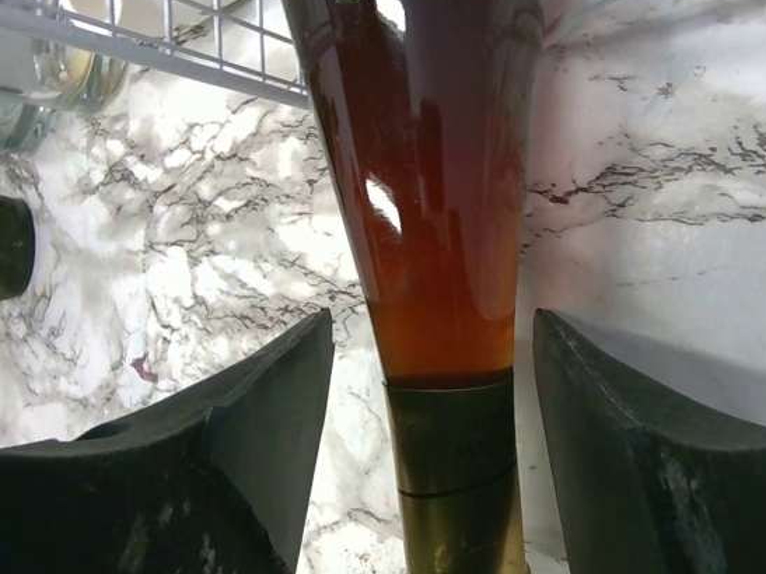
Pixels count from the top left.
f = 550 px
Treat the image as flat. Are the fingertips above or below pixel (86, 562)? In the image, the fingertips are above pixel (86, 562).
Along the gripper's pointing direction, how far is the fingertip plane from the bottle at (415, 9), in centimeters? 2.2 centimeters ahead.
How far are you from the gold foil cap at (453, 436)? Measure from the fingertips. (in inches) The fingertips are 1.6 inches from the gold foil cap at (453, 436).
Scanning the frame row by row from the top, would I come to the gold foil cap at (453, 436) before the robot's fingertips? No.
